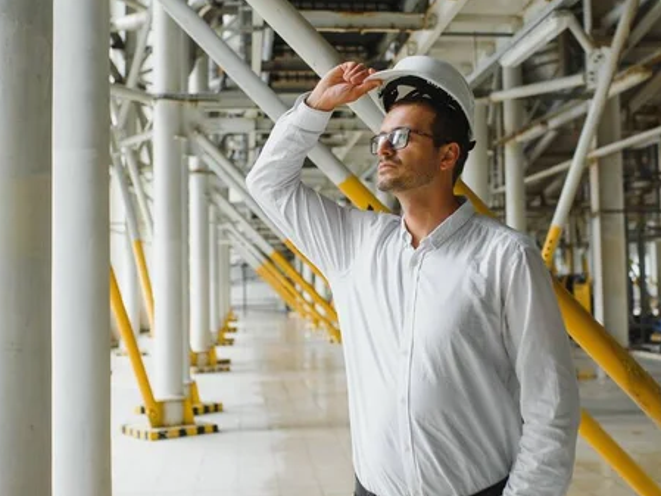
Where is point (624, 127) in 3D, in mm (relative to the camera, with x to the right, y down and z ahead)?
(7900, -3239, 21970)

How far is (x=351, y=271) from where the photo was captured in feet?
8.01

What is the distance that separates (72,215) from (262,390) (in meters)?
9.45

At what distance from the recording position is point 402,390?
2.15 m

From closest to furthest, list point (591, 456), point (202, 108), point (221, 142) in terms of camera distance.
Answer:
point (591, 456), point (202, 108), point (221, 142)

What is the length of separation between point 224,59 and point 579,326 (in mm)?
2583

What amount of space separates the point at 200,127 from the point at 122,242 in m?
15.4

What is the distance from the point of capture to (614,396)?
1216 centimetres

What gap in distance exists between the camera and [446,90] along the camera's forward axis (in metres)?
2.24

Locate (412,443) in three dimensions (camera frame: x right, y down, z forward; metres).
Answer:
(0.22, 0.52, 2.12)

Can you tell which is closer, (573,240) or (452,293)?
(452,293)

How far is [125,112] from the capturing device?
11.4 meters

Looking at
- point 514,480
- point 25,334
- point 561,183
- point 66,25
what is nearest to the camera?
point 514,480

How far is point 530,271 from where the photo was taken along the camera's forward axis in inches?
81.0

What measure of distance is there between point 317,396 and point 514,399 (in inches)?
431

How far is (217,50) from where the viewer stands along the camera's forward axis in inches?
192

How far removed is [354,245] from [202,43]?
2.91 metres

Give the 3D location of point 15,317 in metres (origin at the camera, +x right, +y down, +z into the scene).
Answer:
(-1.20, 0.26, 2.99)

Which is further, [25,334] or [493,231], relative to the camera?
[25,334]

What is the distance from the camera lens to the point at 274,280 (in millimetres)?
25521

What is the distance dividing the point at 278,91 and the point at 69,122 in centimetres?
665

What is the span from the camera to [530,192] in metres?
29.4

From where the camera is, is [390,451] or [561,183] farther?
[561,183]
